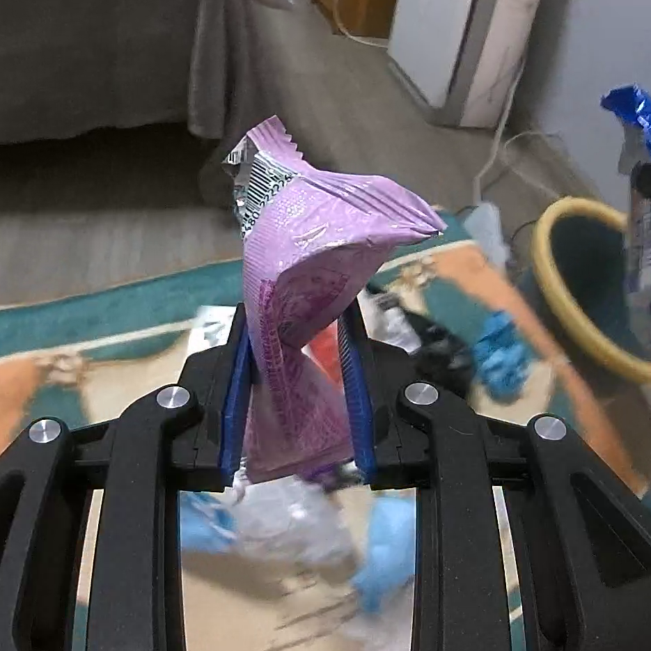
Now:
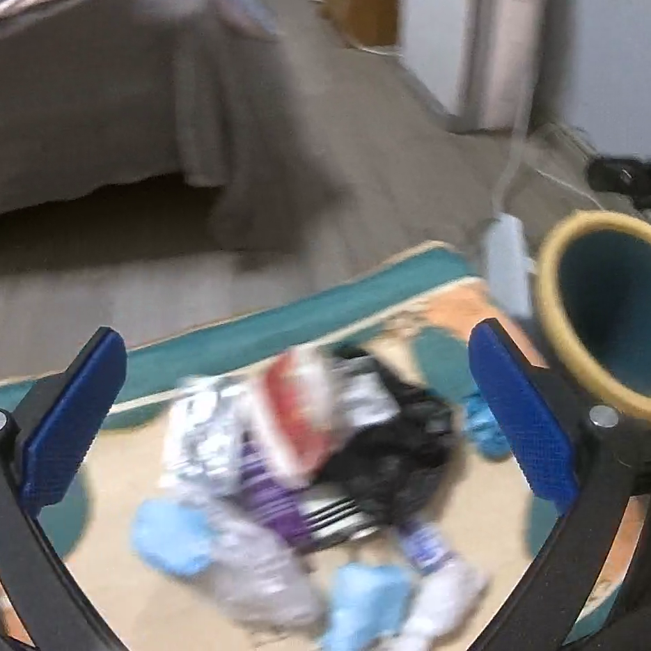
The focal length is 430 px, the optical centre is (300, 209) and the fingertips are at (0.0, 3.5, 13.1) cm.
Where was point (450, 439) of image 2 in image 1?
[471, 374]
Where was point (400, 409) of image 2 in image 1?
[422, 344]
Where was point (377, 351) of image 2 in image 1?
[395, 293]
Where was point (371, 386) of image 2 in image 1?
[397, 320]
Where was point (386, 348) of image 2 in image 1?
[402, 292]
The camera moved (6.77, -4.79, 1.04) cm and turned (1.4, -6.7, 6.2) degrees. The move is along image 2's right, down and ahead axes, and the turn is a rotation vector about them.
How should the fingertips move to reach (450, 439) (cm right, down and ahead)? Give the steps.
Match in image 1: (471, 374)
Lens distortion: large, but it mostly cancels out here
Corrected for the turn = (471, 374) rotated by (-1.4, 6.7, -6.2) degrees = (553, 373)
Parallax in x = 553 - 450 = 103 px
Pixels from centre = 553 - 300 = 253 px
Depth = (focal length · move right - pixels from centre · move ahead) / parallax = (430 · 6.77 - 253 · 1.04) / 103 = (2911.1 - 263.12) / 103 = 2647.98 / 103 = 25.7 cm
Right of the camera ≈ 10.6 cm
Down from the camera ≈ 16.2 cm
Offset = (right, down, depth) - fingertips = (10.6, 16.2, 25.7) - (0.0, 3.5, 13.1) = (10.6, 12.7, 12.6) cm
If I closed now, would that point be between the fingertips? no
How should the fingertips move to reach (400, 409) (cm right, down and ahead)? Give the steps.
Match in image 1: (422, 344)
Lens distortion: large, but it mostly cancels out here
Corrected for the turn = (422, 344) rotated by (-1.4, 6.7, -6.2) degrees = (495, 344)
Parallax in x = 495 - 400 = 95 px
Pixels from centre = 495 - 300 = 195 px
Depth = (focal length · move right - pixels from centre · move ahead) / parallax = (430 · 6.77 - 195 · 1.04) / 95 = (2911.1 - 202.8) / 95 = 2708.3 / 95 = 28.5 cm
Right of the camera ≈ 7.4 cm
Down from the camera ≈ 14.7 cm
Offset = (right, down, depth) - fingertips = (7.4, 14.7, 28.5) - (0.0, 3.5, 13.1) = (7.4, 11.2, 15.4) cm
If I closed now, would that point be between the fingertips? no
